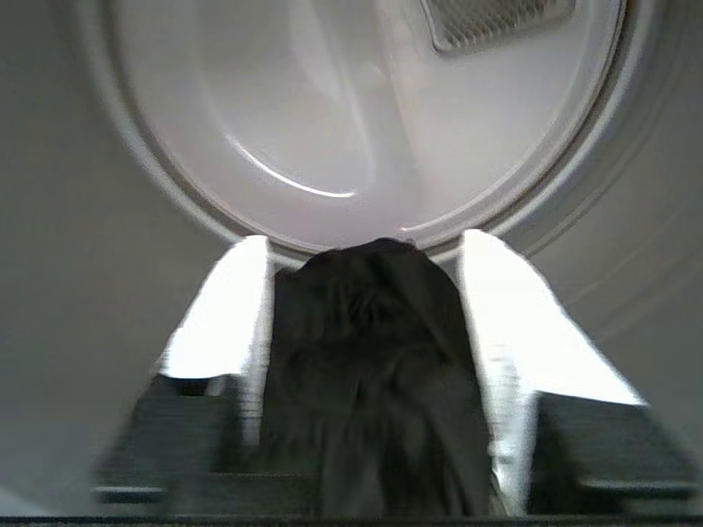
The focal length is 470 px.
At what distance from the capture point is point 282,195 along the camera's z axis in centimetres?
69.6

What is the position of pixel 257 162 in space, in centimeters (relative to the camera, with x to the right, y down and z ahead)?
(-13.7, -14.5, 69.0)

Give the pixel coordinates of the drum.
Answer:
(362, 116)

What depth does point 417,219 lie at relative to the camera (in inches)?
26.88

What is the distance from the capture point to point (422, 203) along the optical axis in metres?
0.677

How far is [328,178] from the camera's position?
2.252ft

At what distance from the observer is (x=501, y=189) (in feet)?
2.114

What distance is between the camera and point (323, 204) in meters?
0.700

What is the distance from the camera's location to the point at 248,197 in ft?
2.265

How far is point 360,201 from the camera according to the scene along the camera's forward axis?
68.8 centimetres
